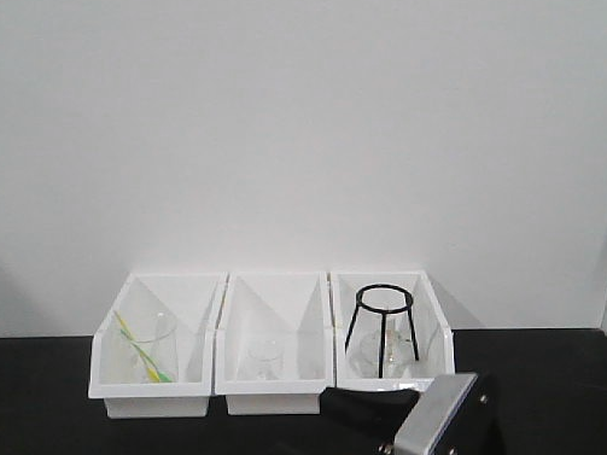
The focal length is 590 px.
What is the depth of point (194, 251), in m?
0.93
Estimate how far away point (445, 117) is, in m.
0.86
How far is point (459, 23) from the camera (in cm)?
81.1
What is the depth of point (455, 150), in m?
0.88
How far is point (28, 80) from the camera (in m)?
0.82
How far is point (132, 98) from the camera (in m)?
0.84
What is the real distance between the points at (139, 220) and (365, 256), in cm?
35.3
